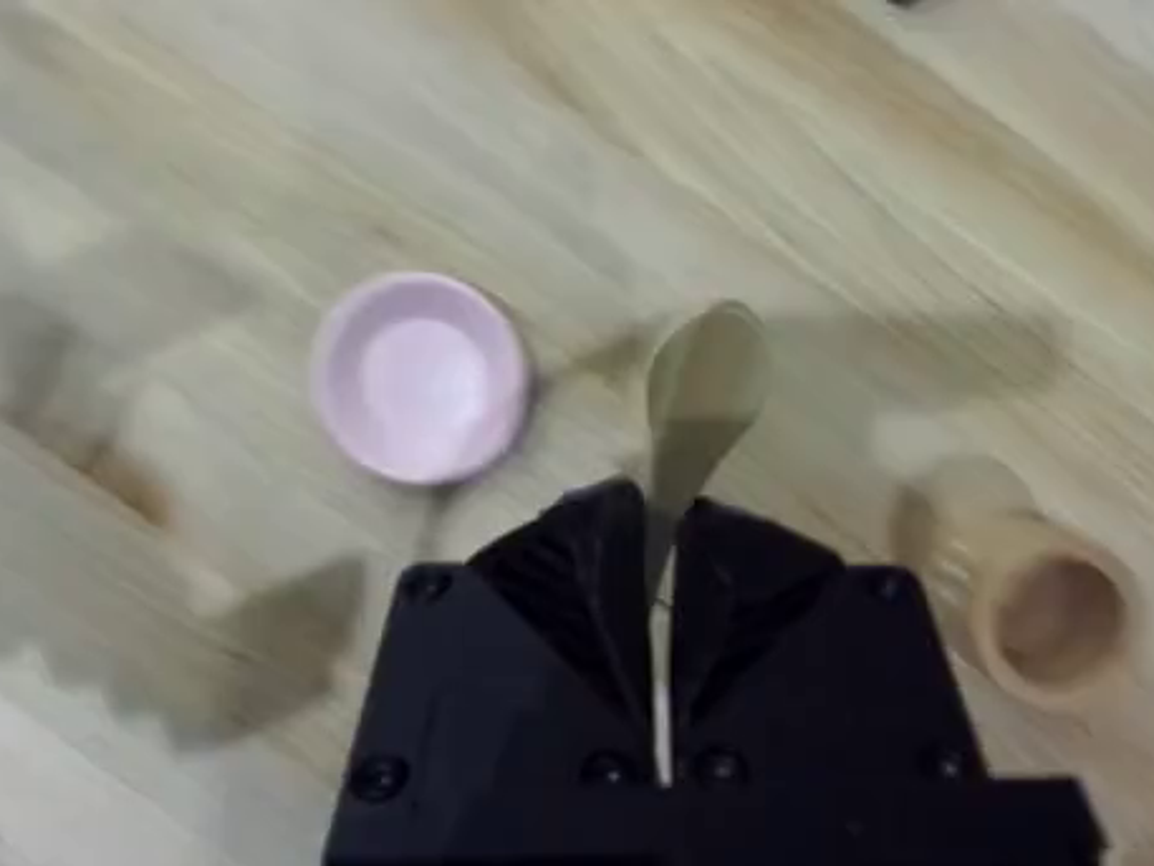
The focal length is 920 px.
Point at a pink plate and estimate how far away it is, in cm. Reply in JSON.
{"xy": [422, 377], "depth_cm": 35.4}
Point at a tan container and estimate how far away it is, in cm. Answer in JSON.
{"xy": [1054, 614], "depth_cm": 32.3}
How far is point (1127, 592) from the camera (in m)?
0.304
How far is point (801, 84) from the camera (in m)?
0.354
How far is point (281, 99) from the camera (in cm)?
35.4
